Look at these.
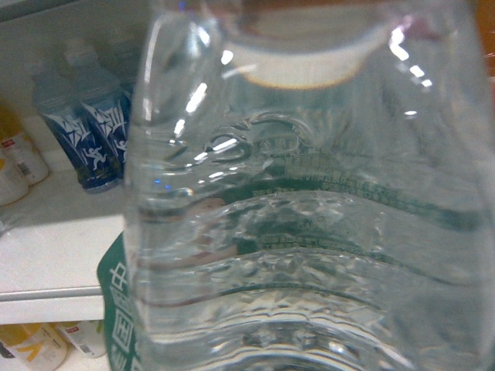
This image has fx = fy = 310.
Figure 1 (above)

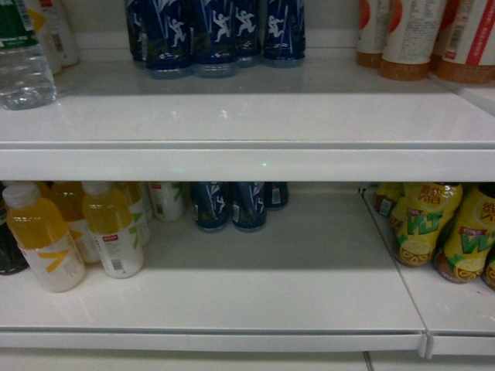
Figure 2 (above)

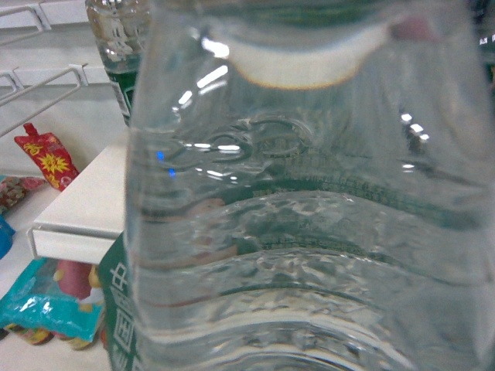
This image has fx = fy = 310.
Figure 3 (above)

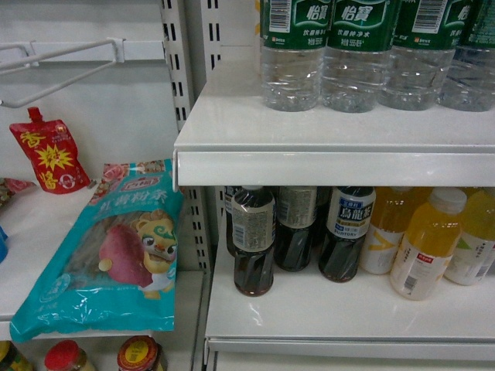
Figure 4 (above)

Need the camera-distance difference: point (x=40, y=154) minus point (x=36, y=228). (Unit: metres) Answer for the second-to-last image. 0.367 metres
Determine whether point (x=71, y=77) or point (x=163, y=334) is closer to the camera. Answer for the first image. point (x=163, y=334)
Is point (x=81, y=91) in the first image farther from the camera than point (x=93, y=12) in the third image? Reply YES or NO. YES
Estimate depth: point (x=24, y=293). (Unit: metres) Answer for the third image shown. 0.493 metres
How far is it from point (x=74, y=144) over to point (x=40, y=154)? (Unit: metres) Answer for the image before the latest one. 0.071 metres
